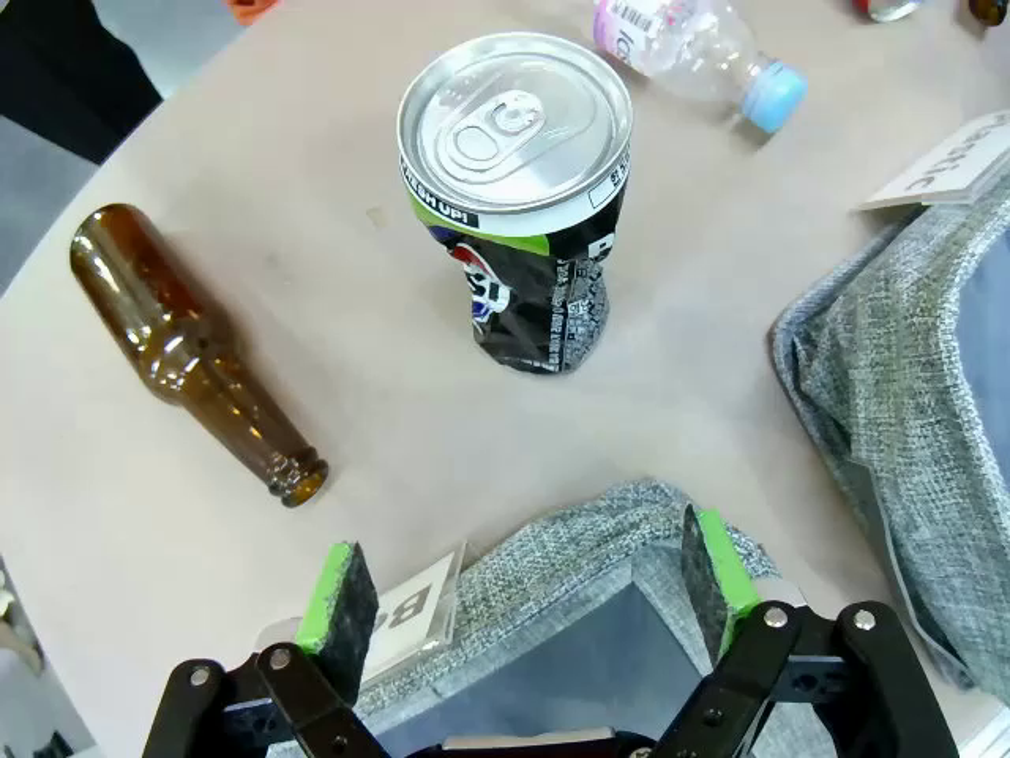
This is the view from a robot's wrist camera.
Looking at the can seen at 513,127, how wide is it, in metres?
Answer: 0.049 m
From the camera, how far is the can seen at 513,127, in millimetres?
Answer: 117 mm
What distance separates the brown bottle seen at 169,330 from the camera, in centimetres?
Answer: 22.4 cm
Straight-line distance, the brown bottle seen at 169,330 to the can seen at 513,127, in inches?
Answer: 7.4 in
